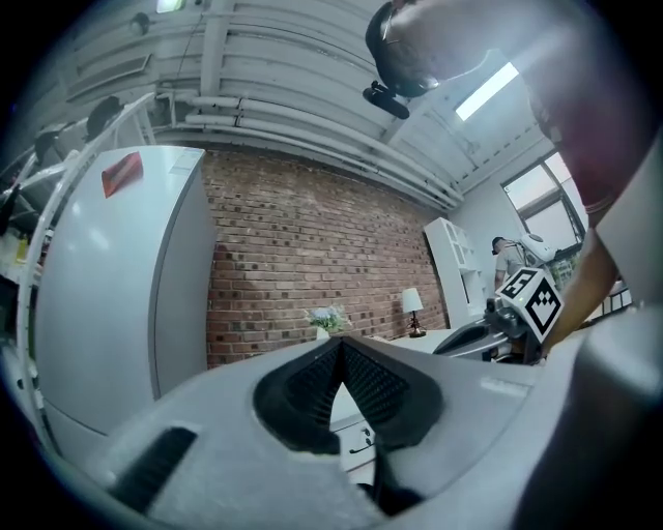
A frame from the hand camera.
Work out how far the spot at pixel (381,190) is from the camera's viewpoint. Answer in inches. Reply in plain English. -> I'd estimate 70.0 inches.
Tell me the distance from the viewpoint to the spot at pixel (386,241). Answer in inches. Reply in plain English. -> Approximately 58.3 inches.
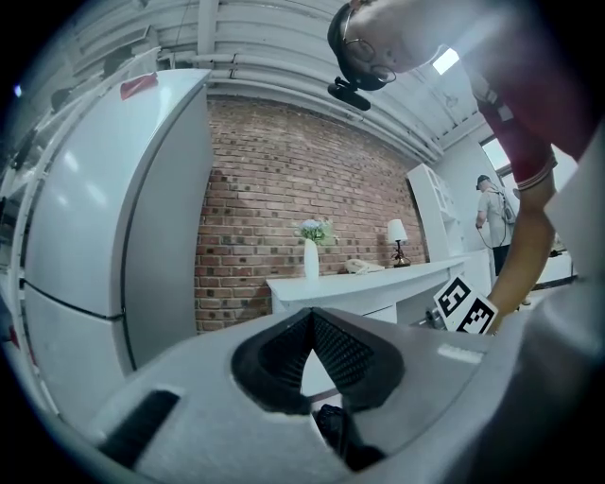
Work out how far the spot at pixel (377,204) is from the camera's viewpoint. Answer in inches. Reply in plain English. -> I'd estimate 49.3 inches.
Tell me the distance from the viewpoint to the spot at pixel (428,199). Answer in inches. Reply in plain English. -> Approximately 51.6 inches.
